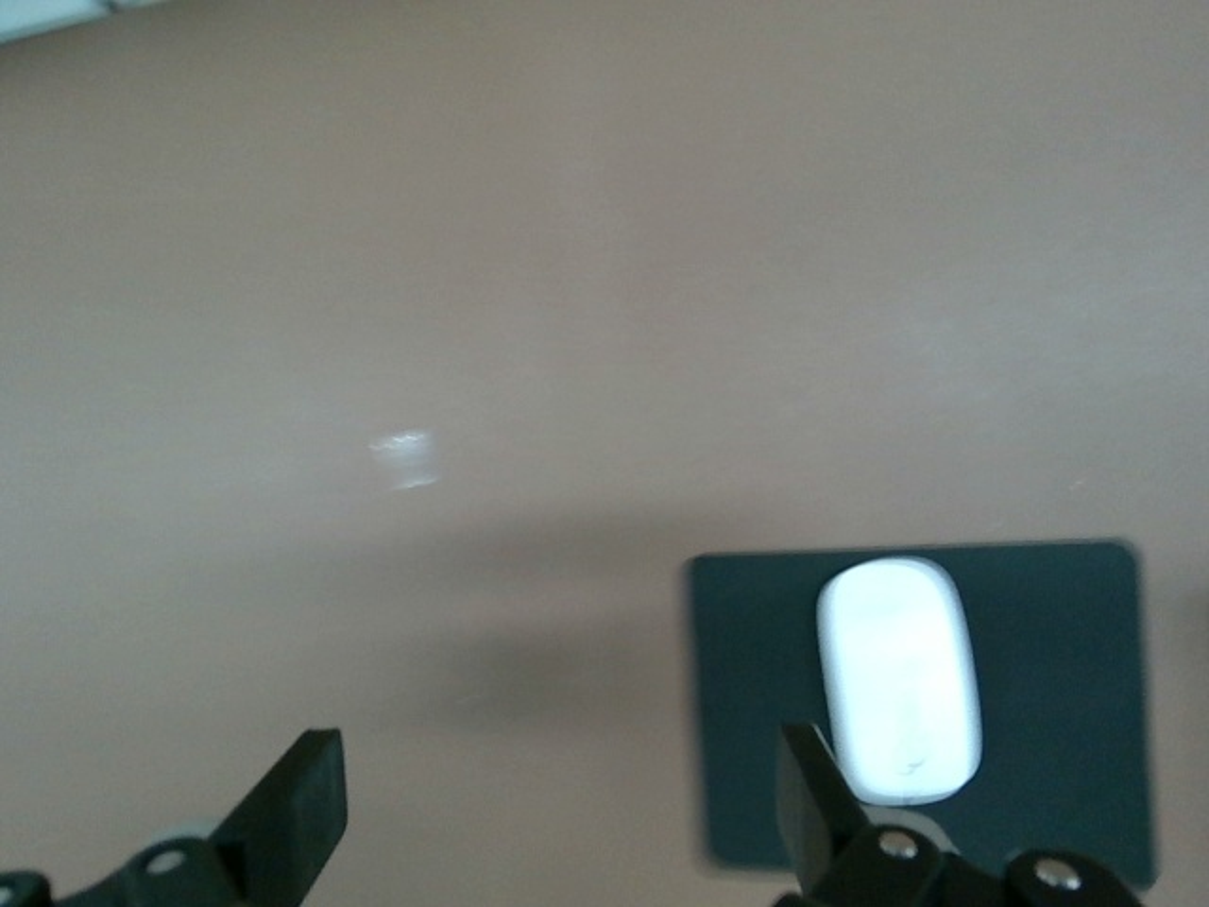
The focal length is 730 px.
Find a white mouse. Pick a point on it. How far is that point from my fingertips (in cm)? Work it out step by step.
Where the fingertips would meet: pixel (564, 738), depth ≈ 16.4 cm
White mouse: pixel (900, 684), depth ≈ 34.2 cm
Forward = object depth - fingertip depth = 34.2 - 16.4 = 17.8 cm
Right of the fingertips ≈ 14.6 cm
Down from the fingertips ≈ 4.2 cm
Total distance = √(forward² + right² + down²) = √(17.8² + 14.6² + 4.2²) = 23.4 cm
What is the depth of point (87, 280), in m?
0.44
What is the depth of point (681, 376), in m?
0.36
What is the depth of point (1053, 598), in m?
0.34
